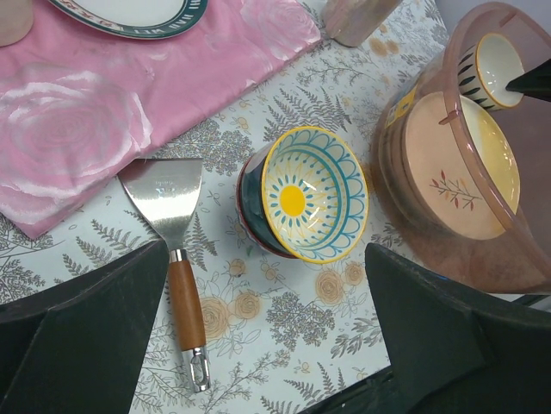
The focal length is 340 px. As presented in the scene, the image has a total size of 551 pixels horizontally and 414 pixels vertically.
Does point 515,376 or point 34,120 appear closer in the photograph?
point 515,376

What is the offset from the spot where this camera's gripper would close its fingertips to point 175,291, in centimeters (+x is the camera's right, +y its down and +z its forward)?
(-8.2, 5.4, 15.0)

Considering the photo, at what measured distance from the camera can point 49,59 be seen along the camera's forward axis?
31.9 centimetres

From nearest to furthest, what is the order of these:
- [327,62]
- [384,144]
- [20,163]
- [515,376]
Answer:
1. [515,376]
2. [20,163]
3. [384,144]
4. [327,62]

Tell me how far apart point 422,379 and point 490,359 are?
35 millimetres

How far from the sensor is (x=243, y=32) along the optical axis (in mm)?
432

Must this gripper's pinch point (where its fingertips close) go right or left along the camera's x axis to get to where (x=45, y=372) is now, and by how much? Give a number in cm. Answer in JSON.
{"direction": "left", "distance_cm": 4.5}

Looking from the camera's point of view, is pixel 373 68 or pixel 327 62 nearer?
pixel 327 62

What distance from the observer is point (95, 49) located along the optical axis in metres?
0.338

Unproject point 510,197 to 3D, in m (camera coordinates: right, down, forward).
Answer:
(0.340, -0.017, 0.470)

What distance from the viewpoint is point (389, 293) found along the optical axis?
0.398ft

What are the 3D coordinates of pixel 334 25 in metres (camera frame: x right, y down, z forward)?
(0.098, -0.275, 0.499)

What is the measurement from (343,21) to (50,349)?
546mm

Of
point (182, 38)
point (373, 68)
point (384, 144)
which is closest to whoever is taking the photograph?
point (182, 38)

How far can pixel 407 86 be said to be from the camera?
18.05 inches

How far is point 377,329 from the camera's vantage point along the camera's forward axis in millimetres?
408

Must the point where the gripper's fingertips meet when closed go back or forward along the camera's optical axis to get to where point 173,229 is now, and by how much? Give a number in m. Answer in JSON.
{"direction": "forward", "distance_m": 0.177}

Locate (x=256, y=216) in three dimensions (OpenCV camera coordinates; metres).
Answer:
(-0.010, 0.006, 0.288)

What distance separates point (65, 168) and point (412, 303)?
0.951ft

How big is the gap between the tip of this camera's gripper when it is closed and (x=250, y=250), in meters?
0.216

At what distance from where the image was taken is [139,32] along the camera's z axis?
360 millimetres

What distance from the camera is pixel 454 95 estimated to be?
33.8cm

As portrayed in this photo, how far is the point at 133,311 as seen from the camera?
0.113 metres

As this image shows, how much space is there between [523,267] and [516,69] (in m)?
0.327

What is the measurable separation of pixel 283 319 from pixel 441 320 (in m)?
0.287

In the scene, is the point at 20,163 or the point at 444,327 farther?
the point at 20,163

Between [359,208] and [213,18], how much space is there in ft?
0.985
